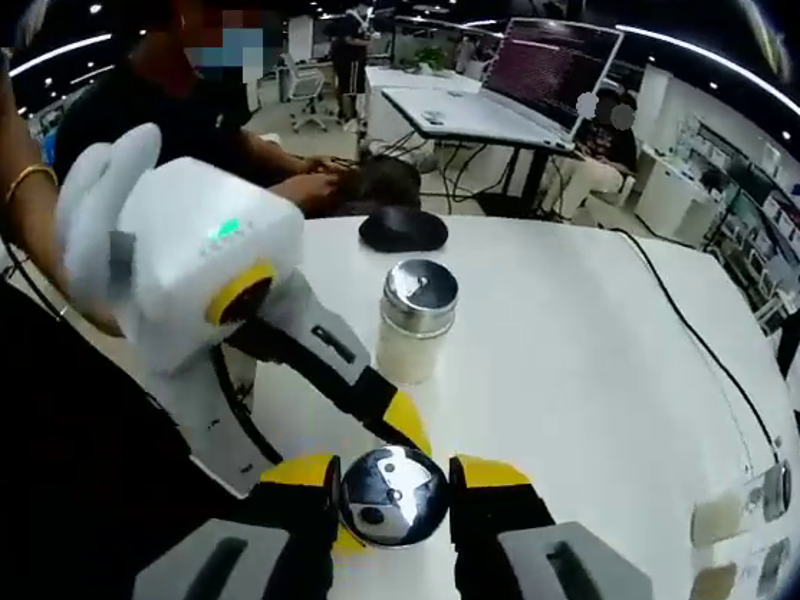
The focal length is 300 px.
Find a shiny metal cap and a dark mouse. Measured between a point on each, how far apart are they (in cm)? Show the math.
Shiny metal cap: at (421, 287), depth ≈ 17.2 cm
Dark mouse: at (392, 228), depth ≈ 32.3 cm
Difference across the image ≈ 8.5 cm
Depth difference = 32.3 - 17.2 = 15.1 cm
Total distance = √(difference across the image² + depth difference²) = √(8.5² + 15.1²) = 17.3 cm
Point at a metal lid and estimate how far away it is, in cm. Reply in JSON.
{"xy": [392, 488], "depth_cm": 10.1}
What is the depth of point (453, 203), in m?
1.902
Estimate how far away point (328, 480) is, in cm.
8.9
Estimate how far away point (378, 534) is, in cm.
9.2
